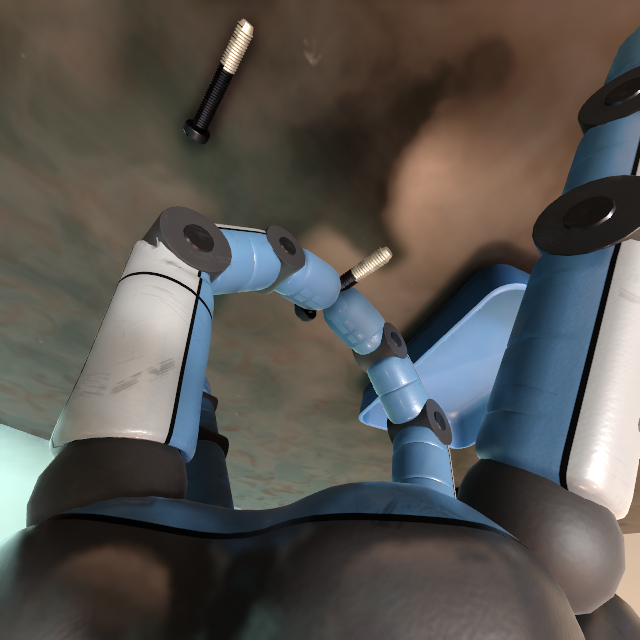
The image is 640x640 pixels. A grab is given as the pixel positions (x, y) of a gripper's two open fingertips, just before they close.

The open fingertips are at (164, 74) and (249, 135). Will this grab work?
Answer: Yes

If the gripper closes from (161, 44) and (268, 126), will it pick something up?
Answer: Yes

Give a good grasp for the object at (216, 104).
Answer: [[182, 54], [254, 110]]

